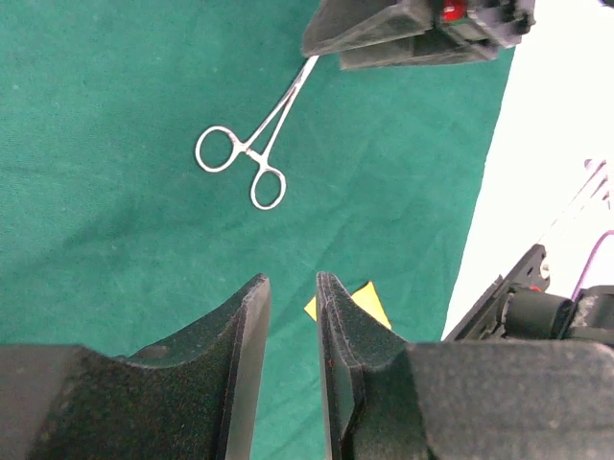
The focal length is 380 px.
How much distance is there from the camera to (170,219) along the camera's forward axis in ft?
0.706

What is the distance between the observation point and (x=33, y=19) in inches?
6.66

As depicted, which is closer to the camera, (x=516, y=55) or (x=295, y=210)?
(x=295, y=210)

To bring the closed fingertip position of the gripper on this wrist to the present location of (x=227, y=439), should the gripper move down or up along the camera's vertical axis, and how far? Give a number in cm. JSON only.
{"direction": "down", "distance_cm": 2.3}

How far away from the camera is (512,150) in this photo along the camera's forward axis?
0.422 m

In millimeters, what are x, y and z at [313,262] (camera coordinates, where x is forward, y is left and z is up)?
(278, -2, -20)

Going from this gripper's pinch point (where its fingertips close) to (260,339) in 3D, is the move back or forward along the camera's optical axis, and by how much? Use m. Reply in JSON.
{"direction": "back", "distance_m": 0.025}

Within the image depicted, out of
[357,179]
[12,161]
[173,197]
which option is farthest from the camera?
[357,179]

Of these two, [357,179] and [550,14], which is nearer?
[357,179]

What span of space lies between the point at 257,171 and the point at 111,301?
0.375 ft

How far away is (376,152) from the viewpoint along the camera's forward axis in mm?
300

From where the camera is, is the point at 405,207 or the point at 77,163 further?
the point at 405,207

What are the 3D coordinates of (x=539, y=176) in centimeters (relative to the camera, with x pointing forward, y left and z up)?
(47.2, -29.0, 7.4)

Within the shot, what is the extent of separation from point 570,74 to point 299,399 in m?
0.519

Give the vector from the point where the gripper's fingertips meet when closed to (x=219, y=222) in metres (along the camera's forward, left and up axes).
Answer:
(0.083, 0.049, 0.026)

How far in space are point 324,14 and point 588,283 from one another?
62.3cm

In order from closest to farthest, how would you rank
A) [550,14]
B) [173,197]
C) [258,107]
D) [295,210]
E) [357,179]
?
[173,197] < [258,107] < [295,210] < [357,179] < [550,14]

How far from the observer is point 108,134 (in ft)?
0.630

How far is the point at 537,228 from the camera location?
0.488 m

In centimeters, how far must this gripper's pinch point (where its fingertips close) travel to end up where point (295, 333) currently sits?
13.9

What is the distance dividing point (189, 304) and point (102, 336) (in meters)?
0.049

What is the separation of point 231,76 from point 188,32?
3.2 centimetres

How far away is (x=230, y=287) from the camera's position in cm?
24.3

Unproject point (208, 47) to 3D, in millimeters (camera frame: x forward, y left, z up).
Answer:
(215, 59, 108)

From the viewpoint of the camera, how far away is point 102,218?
19.5cm

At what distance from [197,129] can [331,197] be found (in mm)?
108

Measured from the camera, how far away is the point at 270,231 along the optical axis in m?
0.254
